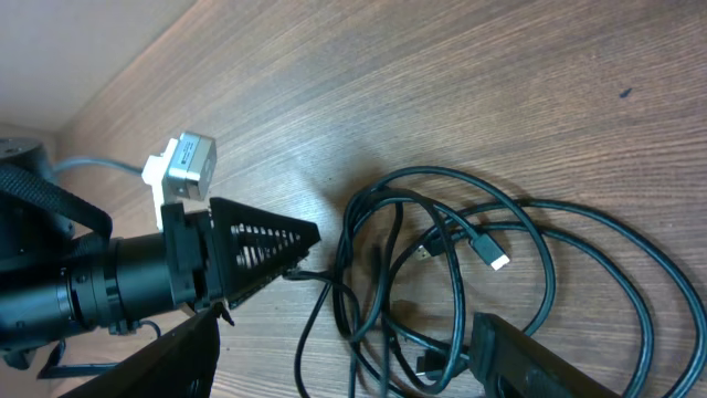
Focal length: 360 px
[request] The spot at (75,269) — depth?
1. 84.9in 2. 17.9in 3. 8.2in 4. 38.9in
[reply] 3
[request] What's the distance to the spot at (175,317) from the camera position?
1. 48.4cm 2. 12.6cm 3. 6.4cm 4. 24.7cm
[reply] 1
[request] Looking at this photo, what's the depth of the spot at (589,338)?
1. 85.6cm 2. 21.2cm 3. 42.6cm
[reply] 2
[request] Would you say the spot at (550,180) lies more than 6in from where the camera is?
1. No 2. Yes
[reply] 2
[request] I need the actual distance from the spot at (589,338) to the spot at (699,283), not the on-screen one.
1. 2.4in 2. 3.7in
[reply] 1
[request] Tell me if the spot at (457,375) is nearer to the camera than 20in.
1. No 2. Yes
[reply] 2
